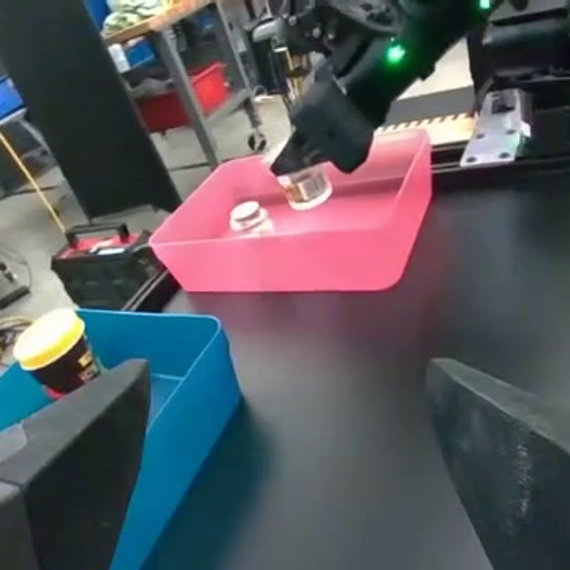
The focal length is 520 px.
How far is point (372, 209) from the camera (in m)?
0.538
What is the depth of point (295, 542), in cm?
28.5
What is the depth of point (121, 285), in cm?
208.2
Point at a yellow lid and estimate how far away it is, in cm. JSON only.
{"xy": [54, 333], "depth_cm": 34.5}
